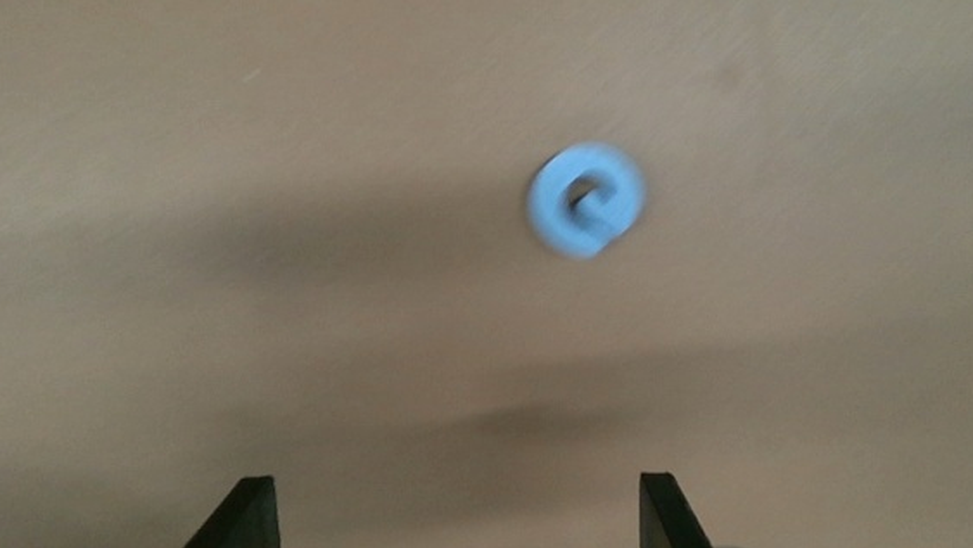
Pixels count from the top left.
Question: what's the forward distance to the chunky blue round-looped toy letter at (588, 192) from the fingertips along the approach axis
Answer: Around 5.3 cm to go.

Question: In which direction and by how much should the end effector translate sideways to align with the chunky blue round-looped toy letter at (588, 192)?
Answer: Probably 3.8 cm right.

Question: What up/down adjustment of the end effector, in its own frame, centers it on the chunky blue round-looped toy letter at (588, 192)?
Answer: Offset is 7.1 cm up.

